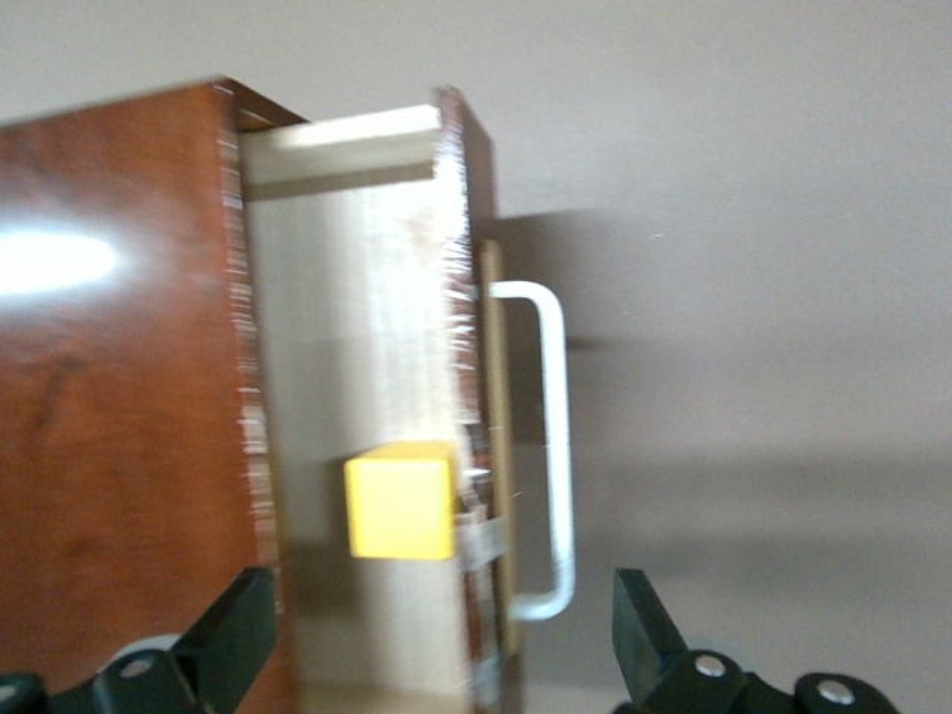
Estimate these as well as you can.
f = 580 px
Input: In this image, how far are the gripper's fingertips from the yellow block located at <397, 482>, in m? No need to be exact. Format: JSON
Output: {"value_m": 0.11}
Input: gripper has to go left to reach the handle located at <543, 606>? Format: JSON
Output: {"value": false}
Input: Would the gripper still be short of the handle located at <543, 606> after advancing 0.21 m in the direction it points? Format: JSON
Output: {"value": false}
